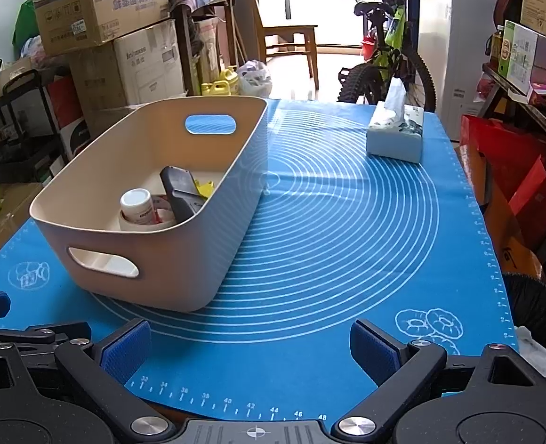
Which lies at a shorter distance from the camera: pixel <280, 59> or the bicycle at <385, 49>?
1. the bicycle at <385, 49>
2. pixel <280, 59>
1
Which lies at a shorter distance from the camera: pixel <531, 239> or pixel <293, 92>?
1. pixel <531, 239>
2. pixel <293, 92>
1
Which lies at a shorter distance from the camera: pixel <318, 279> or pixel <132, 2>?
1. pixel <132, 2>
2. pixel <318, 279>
2
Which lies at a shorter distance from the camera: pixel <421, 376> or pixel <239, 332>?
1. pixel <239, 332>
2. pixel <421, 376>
2
